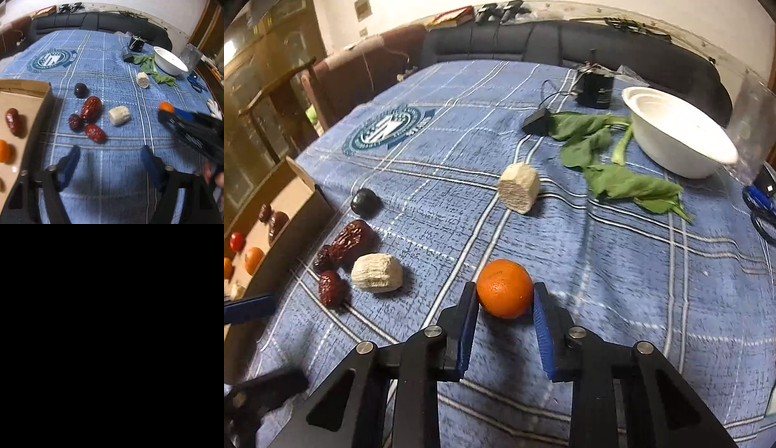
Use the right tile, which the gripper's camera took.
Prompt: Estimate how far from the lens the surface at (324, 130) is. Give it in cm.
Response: Roughly 100.9 cm.

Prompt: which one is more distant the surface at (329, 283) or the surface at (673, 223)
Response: Looks like the surface at (673, 223).

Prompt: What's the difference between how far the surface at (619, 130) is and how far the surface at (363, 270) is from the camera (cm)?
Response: 10.0 cm.

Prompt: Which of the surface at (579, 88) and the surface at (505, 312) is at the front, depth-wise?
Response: The surface at (505, 312) is closest.

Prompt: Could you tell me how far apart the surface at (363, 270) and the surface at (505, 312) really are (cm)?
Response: I'd say 9.3 cm.

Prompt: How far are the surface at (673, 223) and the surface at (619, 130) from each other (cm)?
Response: It comes to 13.5 cm.

